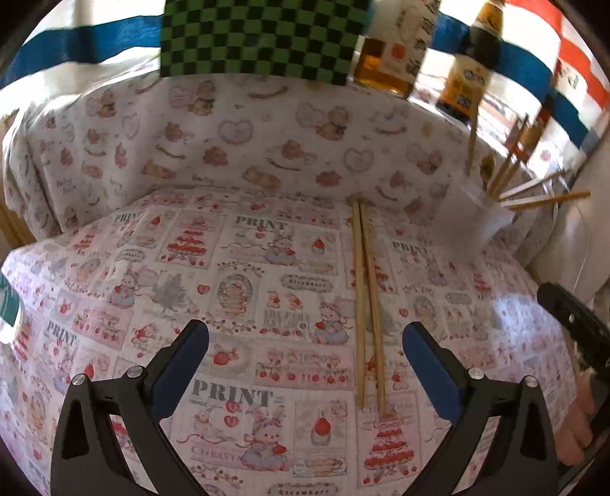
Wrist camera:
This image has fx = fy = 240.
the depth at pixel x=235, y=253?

8 inches.

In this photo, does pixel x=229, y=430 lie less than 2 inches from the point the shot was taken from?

No.

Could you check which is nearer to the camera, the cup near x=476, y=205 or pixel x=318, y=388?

Pixel x=318, y=388.

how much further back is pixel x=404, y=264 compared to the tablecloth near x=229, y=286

2 inches.

